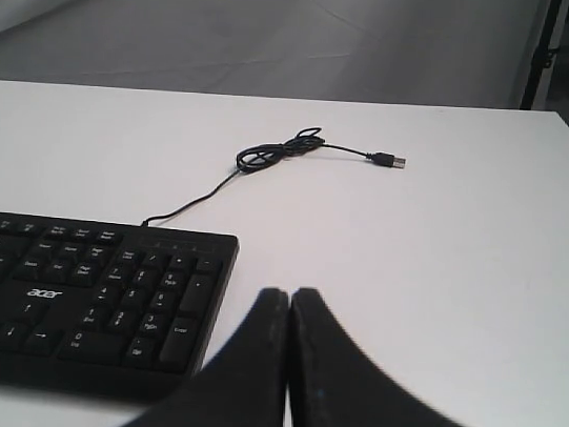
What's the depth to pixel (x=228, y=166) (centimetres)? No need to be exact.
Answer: About 53 centimetres
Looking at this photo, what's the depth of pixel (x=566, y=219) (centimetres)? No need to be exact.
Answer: About 47 centimetres
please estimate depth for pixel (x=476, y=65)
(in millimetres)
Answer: About 1056 millimetres
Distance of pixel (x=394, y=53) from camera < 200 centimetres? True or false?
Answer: True
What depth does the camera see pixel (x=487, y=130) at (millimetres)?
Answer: About 622 millimetres
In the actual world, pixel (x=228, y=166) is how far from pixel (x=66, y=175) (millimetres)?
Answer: About 156 millimetres
